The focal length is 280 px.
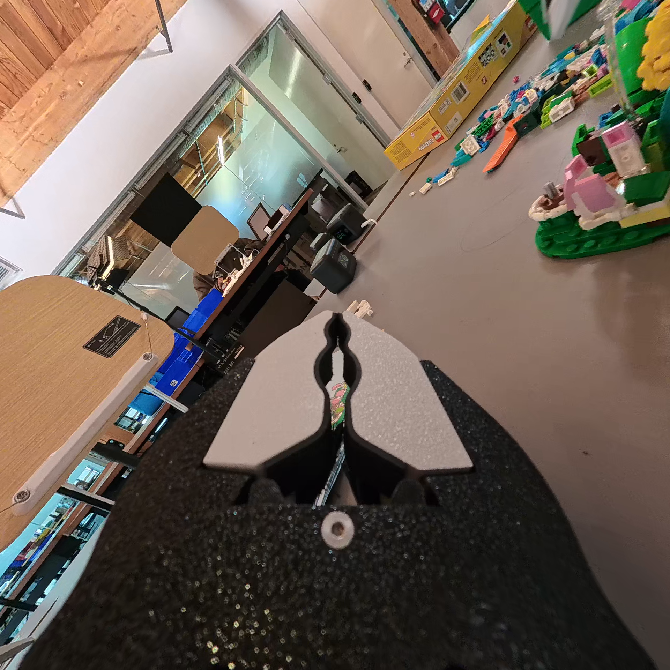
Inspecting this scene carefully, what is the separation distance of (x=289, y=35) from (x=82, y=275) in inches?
155.82

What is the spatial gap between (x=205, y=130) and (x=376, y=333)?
450.0 centimetres

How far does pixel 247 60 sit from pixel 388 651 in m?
4.965

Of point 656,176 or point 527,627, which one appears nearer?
point 527,627

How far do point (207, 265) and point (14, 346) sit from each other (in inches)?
52.66

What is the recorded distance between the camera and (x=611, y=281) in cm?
13.4

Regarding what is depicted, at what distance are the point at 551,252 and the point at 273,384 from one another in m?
0.179

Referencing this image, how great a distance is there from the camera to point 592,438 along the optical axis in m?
0.104

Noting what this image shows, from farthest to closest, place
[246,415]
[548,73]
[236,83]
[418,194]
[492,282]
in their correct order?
1. [236,83]
2. [418,194]
3. [548,73]
4. [492,282]
5. [246,415]

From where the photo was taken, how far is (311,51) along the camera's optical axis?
362.5 cm

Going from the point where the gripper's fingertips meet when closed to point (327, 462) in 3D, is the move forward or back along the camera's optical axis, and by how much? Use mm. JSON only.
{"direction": "forward", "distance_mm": 53}

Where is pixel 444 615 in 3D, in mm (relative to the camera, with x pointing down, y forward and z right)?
(40, 41, 16)

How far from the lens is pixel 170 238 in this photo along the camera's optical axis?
4.893 feet

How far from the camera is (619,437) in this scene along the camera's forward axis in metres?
0.098

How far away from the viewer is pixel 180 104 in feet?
10.574

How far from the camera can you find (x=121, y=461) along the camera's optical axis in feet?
2.053

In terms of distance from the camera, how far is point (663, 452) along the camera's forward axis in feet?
0.290

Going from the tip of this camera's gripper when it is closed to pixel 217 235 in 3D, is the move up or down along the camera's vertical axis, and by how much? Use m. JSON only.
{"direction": "up", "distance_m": 0.557}

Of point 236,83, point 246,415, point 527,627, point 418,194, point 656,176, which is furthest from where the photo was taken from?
point 236,83

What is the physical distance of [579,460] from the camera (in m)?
0.103

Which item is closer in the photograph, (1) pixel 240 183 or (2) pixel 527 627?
(2) pixel 527 627

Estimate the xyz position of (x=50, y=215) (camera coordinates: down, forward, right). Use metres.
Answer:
(-1.274, 2.988, -3.022)

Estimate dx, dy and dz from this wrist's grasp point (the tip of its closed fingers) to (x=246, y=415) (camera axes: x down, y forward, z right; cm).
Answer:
(3.1, -6.8, -2.4)

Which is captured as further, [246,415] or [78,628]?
[246,415]

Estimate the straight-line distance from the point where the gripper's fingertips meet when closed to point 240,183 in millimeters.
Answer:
4171

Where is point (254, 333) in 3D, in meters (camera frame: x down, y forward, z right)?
(-0.004, 0.629, -0.179)

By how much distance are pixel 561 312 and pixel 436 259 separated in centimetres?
14.8
